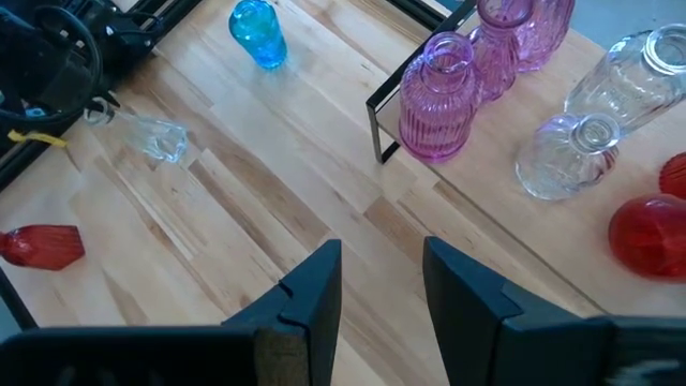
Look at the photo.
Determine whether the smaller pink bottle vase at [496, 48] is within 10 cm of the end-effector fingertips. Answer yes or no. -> No
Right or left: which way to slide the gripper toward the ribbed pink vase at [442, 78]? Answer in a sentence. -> The answer is right.
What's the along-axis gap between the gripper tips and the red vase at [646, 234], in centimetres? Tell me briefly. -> Around 13.2 cm to go.
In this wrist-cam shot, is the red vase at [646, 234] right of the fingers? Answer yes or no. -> Yes
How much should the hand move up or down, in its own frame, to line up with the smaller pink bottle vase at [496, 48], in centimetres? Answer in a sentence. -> The gripper should go 6.6 cm up.
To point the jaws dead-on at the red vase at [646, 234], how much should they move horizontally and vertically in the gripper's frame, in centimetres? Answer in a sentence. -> It's 20.8 cm right and 6.2 cm down.
